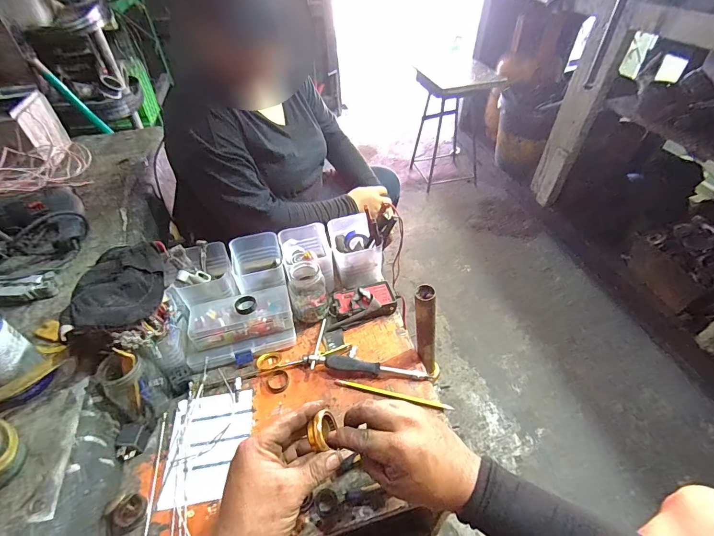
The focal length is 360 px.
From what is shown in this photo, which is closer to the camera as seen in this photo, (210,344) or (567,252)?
(210,344)

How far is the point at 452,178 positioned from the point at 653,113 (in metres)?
0.848

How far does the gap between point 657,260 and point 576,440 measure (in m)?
0.626

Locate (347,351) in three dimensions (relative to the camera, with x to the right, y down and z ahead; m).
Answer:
(-0.016, 0.134, 0.586)

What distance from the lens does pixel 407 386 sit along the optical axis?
1.794 feet

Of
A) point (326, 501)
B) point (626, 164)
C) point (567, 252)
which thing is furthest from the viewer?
point (626, 164)

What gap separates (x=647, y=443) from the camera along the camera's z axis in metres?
0.918

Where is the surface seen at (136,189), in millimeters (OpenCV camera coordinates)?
(-510, -181, 838)

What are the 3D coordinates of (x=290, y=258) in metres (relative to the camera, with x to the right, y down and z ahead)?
(-0.126, -0.019, 0.691)

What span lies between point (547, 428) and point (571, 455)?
77 millimetres

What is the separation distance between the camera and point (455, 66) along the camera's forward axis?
2294mm

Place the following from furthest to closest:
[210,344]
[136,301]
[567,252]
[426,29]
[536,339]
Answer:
[426,29]
[567,252]
[536,339]
[210,344]
[136,301]

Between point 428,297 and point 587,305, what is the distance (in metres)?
1.080

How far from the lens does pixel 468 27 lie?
215.6cm

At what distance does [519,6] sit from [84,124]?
68.94 inches

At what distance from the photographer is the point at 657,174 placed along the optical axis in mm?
1528

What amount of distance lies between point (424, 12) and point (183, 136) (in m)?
2.206

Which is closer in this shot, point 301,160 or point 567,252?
point 301,160

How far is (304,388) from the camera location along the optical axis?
0.554m

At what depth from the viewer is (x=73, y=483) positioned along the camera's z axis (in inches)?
16.30

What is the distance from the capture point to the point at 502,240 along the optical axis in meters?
1.547

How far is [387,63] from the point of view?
243.9 centimetres

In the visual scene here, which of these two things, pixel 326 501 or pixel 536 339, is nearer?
pixel 326 501
